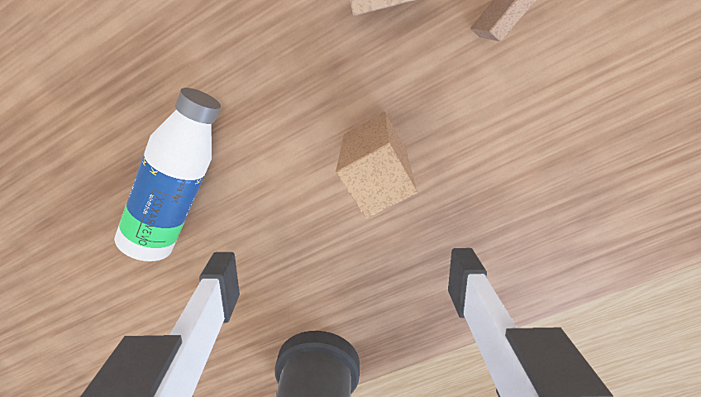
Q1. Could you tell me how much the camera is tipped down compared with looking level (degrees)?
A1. ~65°

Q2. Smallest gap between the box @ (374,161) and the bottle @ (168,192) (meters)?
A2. ~0.096 meters

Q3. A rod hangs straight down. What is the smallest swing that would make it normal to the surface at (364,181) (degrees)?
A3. ~0°

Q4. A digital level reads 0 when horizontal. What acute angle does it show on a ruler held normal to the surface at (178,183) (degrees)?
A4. ~58°

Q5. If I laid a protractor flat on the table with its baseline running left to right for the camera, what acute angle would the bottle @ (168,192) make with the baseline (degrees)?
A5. ~61°

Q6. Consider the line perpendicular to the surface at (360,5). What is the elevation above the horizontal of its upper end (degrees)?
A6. ~90°

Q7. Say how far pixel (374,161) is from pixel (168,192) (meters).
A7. ~0.169 meters

